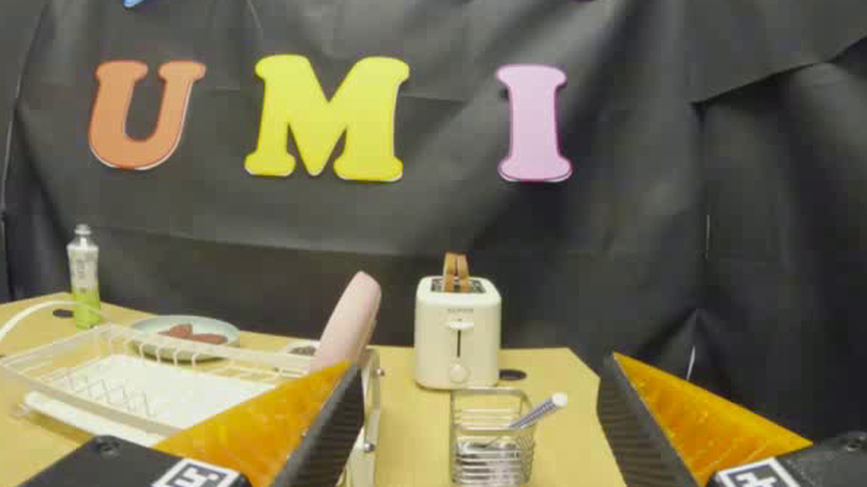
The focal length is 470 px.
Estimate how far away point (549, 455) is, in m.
0.410
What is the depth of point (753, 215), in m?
0.879
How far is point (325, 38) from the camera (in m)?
0.974
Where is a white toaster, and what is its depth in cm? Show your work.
Location: (456, 332)
Edge pixels: (414, 332), (499, 334)
Size in pixels = sqrt((499 - 414)^2 + (334 - 332)^2) = 85 px
Real size ≈ 12.0 cm
Depth = focal length * real size / size in pixels = 470 * 12.0 / 85 = 66.4 cm
